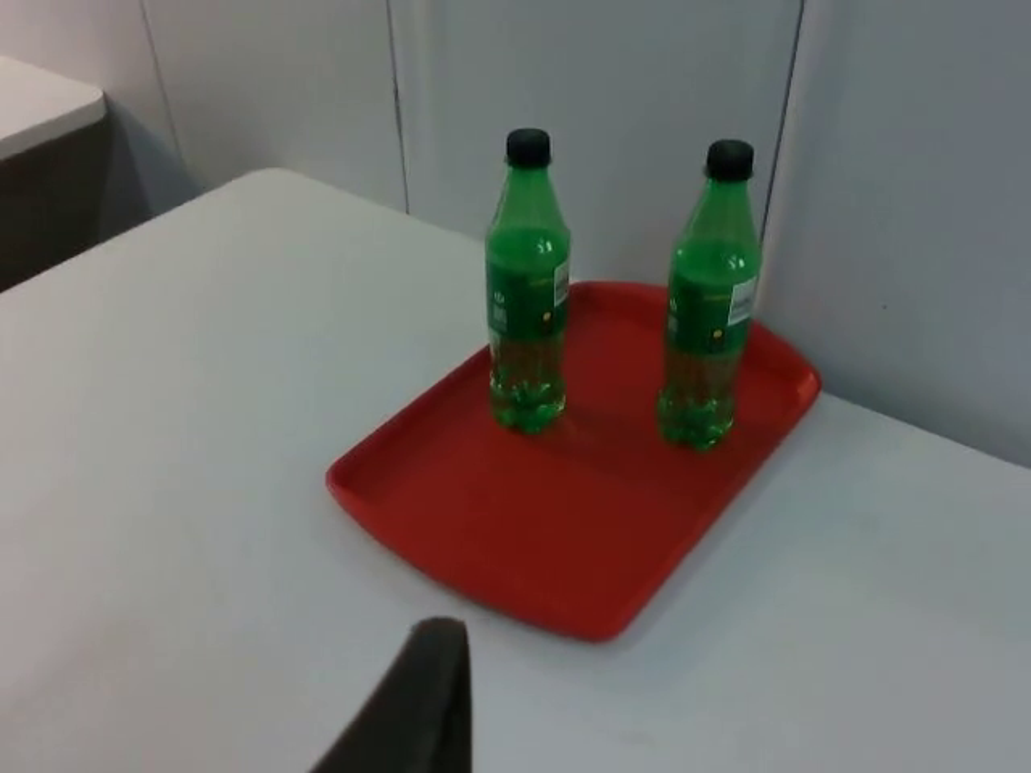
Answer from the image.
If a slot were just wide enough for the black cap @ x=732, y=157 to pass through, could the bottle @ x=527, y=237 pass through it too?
No

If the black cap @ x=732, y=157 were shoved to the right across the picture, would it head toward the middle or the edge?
The edge

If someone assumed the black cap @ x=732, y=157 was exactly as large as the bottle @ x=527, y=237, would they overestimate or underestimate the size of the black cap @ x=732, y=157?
Overestimate

